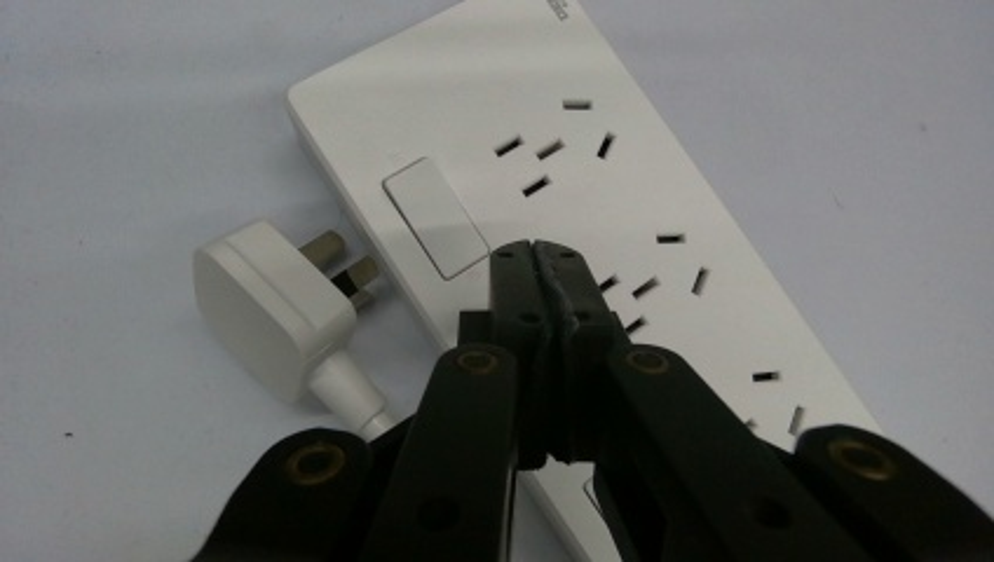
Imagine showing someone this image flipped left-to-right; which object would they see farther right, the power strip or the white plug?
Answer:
the white plug
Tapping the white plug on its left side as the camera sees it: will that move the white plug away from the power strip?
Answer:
no
